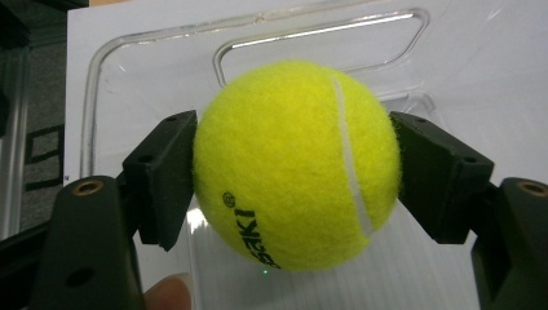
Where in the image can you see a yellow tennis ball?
(296, 165)

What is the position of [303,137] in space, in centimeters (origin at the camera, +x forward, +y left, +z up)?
(7.3, -0.8, 0.4)

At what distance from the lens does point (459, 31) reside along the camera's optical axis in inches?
7.17

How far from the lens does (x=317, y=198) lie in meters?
0.074

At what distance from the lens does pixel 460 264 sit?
0.134 meters

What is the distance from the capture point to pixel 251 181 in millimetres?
76

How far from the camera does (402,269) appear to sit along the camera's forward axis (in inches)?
5.27

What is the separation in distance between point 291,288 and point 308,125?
92mm

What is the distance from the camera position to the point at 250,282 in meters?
0.134

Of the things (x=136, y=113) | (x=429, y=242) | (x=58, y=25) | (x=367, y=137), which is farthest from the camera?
(x=58, y=25)

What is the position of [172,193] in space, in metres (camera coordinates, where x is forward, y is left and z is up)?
(0.083, 0.030, -0.011)

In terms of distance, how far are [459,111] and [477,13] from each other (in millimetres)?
82

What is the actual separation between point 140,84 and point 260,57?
0.077 m

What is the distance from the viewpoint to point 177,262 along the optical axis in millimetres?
138

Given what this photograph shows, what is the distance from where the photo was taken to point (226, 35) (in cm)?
18.3

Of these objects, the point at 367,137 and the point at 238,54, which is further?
the point at 238,54

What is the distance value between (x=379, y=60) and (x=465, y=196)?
0.401ft

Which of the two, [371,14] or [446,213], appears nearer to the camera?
[446,213]
